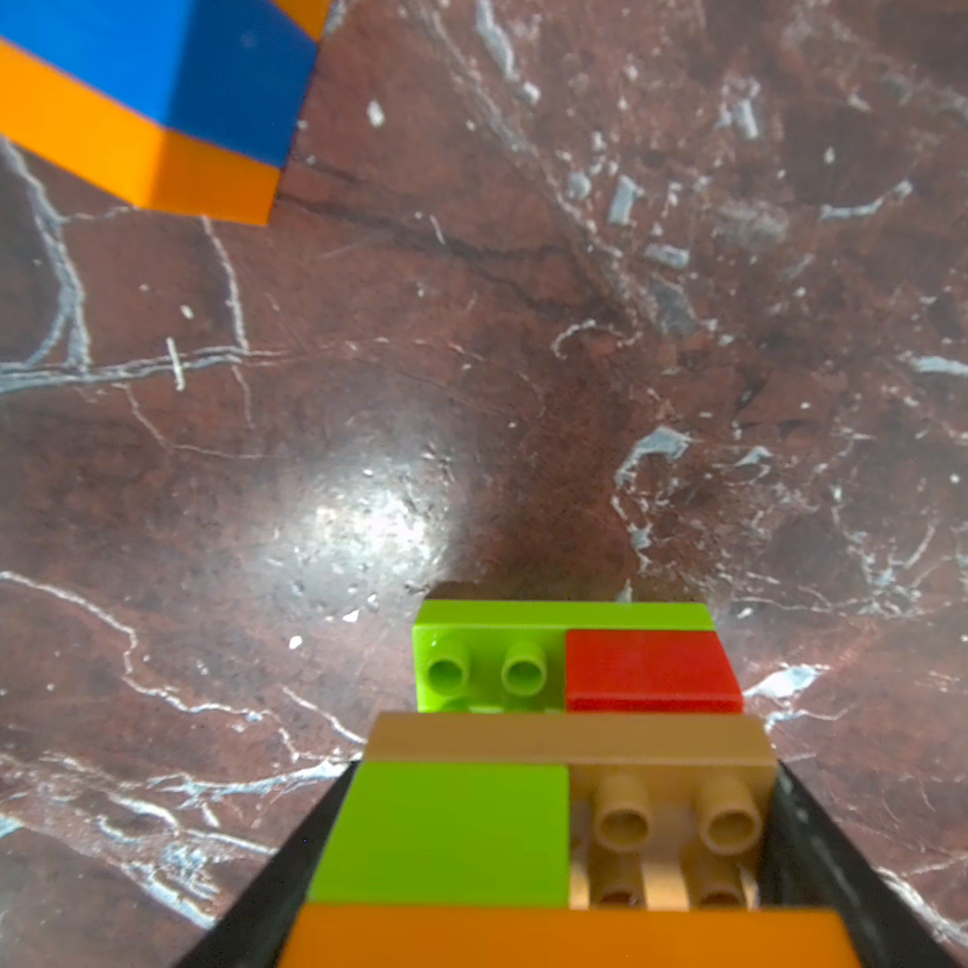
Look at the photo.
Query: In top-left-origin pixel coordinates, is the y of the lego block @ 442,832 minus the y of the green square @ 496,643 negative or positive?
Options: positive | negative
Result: positive
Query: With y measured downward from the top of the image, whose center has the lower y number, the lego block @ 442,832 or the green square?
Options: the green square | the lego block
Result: the green square
